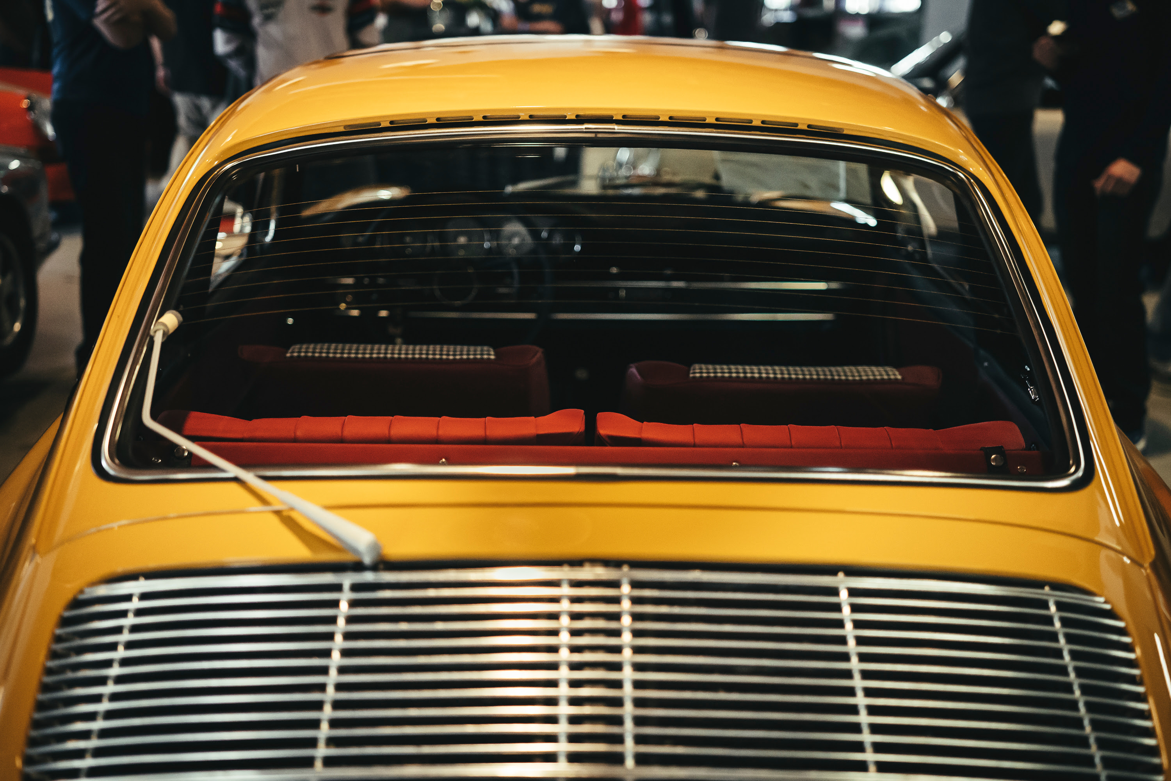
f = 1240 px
**Question:** How far back from the lens is the spot at pixel (242,434) in meters? Answer in JSON.
**Answer:** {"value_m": 1.281}

**Question:** How far back from the lens is the chrome window trim in meters? Answer in JSON.
**Answer:** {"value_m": 1.169}

**Question:** How far back from the lens is the chrome trim strip at (553,726) in meters? Answer in JSON.
**Answer:** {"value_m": 1.032}

**Question:** How far back from the lens is the spot at pixel (793,142) in meters? Answer in JSON.
**Answer:** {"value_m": 1.337}

**Question:** How far back from the lens is the spot at pixel (269,543) in meters? Answer in JSON.
**Answer:** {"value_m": 1.112}

**Question:** How far back from the lens is the spot at pixel (747,619) in meters? Answer in JSON.
**Answer:** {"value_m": 1.090}

**Question:** How far is the chrome window trim at (629,473) located from the chrome trim strip at (553,726) in meters? Answer in JSON.
**Answer:** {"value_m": 0.253}

